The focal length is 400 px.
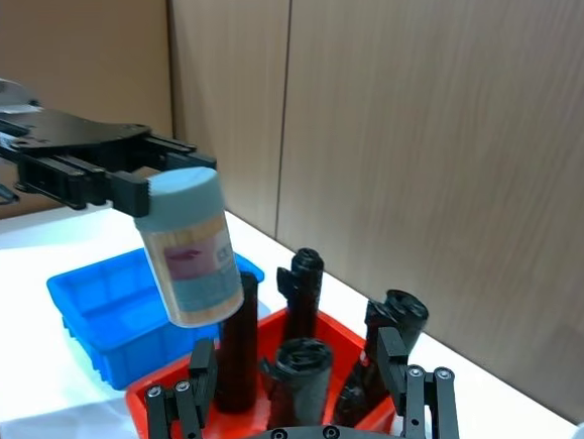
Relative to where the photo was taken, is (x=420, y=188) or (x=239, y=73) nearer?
(x=420, y=188)

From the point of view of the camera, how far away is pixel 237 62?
764 mm

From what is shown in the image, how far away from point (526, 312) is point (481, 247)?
9.1 cm

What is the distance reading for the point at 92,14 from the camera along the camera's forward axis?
0.792 m

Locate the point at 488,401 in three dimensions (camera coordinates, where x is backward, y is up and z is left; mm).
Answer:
(-492, -226, -245)

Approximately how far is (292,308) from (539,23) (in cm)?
39.5

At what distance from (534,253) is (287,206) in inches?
16.69

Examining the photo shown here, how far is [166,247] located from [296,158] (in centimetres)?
52.7

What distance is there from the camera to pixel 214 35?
79.7cm

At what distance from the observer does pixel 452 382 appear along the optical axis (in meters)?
0.132

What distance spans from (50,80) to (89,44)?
4.19 inches

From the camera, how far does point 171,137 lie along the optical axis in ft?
3.350

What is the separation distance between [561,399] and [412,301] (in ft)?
0.855

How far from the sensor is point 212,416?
43.3 cm

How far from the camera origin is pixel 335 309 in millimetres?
635

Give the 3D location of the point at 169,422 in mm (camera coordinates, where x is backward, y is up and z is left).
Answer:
(-132, -68, 41)

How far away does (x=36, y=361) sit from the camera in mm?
483

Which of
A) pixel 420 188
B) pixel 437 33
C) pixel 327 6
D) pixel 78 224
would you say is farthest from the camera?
pixel 78 224

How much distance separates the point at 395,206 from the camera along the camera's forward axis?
0.580 metres

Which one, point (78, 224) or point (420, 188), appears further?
point (78, 224)

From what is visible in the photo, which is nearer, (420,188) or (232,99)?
(420,188)

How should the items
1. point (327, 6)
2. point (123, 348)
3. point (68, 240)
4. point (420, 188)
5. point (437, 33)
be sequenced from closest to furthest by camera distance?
point (123, 348) → point (437, 33) → point (420, 188) → point (327, 6) → point (68, 240)

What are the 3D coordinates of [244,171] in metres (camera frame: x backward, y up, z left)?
(-0.838, 0.102, 0.100)
